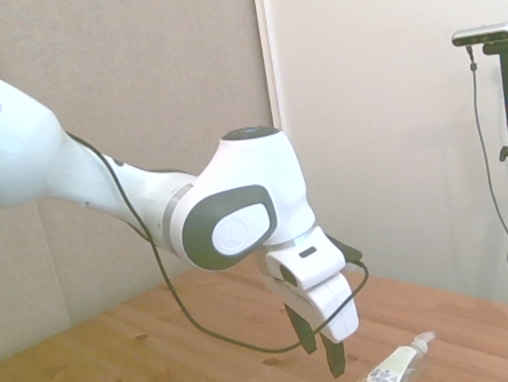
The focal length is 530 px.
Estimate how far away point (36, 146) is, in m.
0.429
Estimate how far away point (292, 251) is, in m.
0.618
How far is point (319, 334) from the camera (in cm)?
67.8
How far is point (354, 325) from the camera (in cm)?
61.8
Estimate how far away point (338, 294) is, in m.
0.603
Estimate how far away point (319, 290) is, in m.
0.599
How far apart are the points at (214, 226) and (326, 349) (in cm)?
25.0
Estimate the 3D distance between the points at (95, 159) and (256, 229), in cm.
18.9
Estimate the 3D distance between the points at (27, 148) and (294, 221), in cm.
29.1
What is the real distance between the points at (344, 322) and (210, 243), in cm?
18.6
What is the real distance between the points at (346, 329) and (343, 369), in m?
0.125
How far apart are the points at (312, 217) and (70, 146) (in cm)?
27.7
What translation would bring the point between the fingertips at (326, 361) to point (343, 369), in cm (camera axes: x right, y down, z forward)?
2.3, 0.1, -3.1
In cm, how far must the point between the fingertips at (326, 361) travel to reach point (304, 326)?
5.6
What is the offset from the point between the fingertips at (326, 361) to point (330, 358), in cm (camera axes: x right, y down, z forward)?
0.4, -2.1, -5.5
